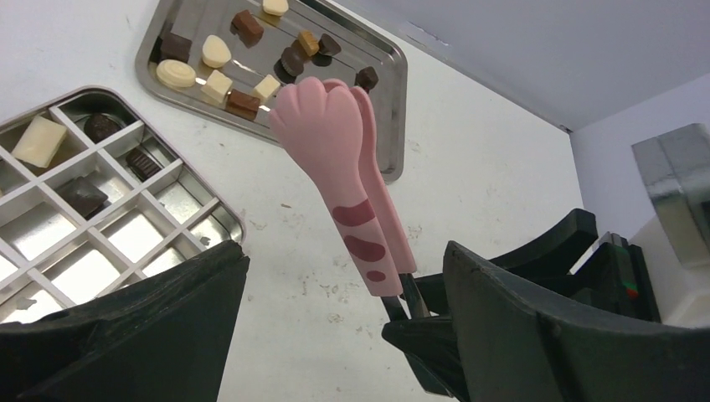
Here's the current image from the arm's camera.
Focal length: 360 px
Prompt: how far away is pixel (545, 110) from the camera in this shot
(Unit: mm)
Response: ~842 mm

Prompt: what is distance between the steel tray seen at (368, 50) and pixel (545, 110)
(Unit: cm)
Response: ~50.2 cm

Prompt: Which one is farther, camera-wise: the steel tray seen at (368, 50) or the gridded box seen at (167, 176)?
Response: The steel tray

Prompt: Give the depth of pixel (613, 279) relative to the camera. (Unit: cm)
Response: ~15.4 cm

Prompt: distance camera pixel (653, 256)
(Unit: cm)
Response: ~15.7 cm

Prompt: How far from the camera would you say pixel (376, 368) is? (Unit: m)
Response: ~0.424 m

